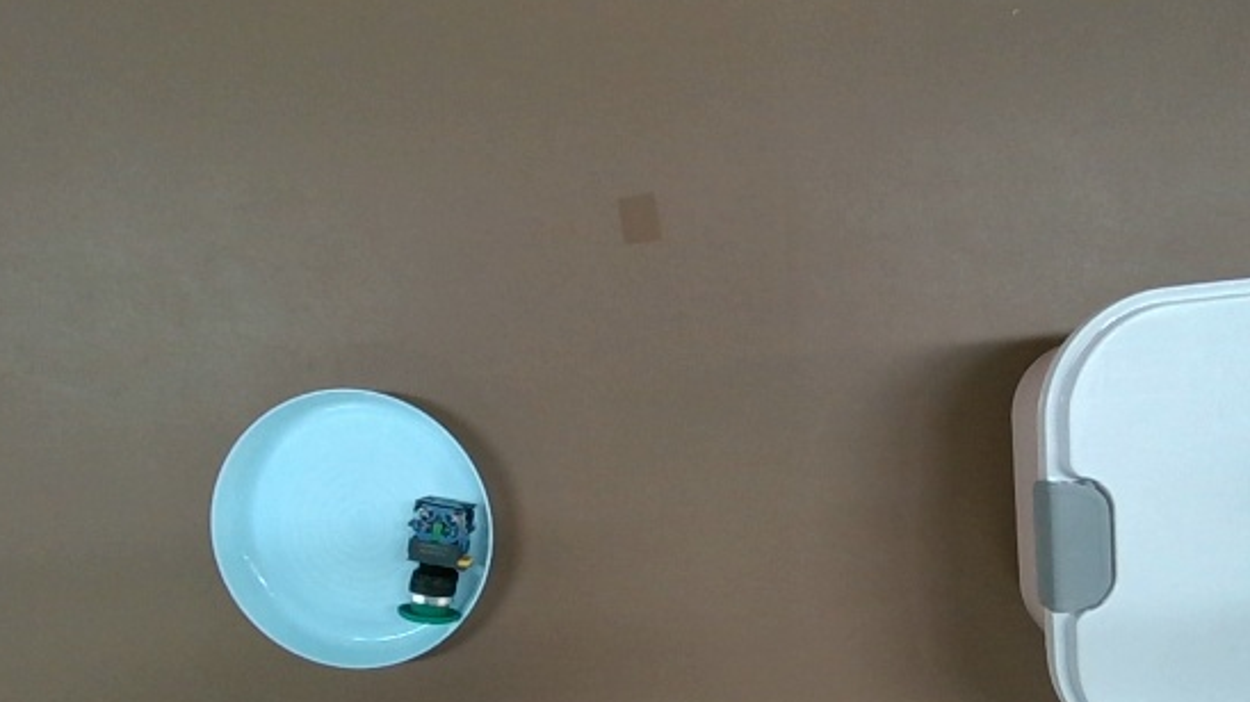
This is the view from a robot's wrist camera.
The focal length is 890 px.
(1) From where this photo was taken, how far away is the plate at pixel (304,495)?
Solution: 23.2 inches
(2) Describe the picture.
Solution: A pale round dish holding a small electrical-looking part with a green end sits on a brown surface, with a white lidded container at the right edge.
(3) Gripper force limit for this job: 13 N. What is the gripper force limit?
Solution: 13 N
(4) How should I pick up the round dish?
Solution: Grip it by the rim and keep it level so that nothing slides off.
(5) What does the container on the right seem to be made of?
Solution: Plastic, by the look of it
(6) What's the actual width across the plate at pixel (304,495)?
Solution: 7.3 inches
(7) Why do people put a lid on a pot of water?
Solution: A lid traps heat and steam, so the water boils sooner.
